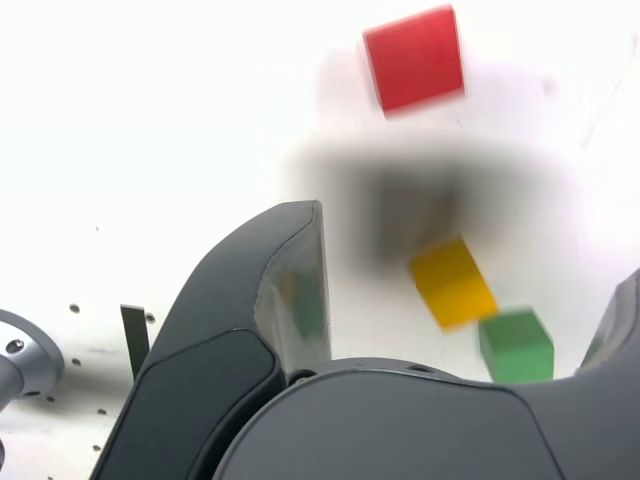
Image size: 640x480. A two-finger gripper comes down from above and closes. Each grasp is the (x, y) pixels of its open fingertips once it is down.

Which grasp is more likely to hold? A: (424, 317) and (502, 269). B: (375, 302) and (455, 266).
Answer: A

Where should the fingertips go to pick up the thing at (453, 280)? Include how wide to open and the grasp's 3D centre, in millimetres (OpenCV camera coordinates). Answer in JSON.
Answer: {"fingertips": [[409, 295], [492, 258]], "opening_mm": 63, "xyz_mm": [94, 26, 276]}

